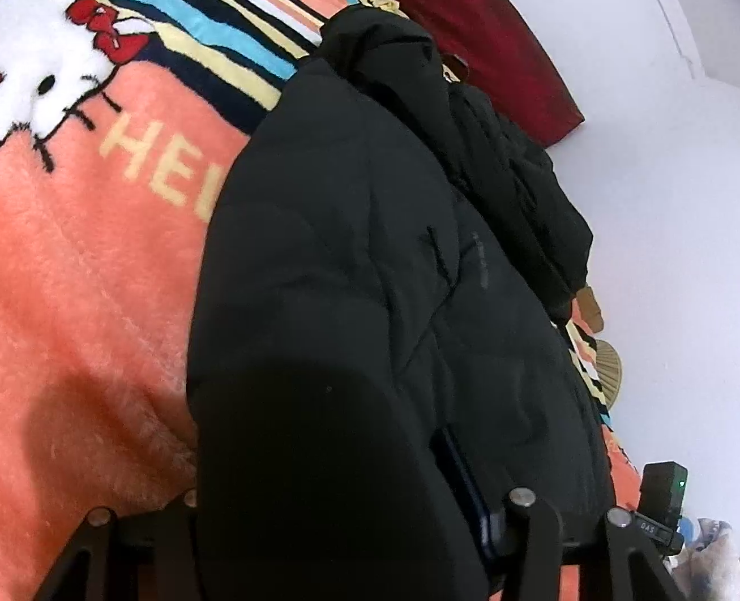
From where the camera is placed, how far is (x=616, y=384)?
33.89 inches

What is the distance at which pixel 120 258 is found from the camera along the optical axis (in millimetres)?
79

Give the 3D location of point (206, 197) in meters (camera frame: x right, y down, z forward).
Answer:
(-0.055, -0.037, 0.106)

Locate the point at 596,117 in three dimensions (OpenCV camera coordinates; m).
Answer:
(1.319, -1.116, 1.502)

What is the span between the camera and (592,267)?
3.849ft

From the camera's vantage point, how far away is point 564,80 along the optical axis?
139.6cm

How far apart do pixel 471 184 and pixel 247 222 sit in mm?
206

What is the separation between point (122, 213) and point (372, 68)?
0.766ft

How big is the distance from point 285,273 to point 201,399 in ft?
0.139

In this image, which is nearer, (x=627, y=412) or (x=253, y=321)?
(x=253, y=321)

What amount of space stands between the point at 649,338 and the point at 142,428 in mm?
1294

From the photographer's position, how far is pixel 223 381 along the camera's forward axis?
7.9cm

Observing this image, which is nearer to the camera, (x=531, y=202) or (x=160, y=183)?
(x=160, y=183)

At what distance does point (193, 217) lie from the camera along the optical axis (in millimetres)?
100

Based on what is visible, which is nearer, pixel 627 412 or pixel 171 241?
pixel 171 241

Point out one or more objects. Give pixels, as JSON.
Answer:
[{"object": "jacket", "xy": [365, 275]}]

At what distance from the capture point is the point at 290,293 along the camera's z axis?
0.094 m

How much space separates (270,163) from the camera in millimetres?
120
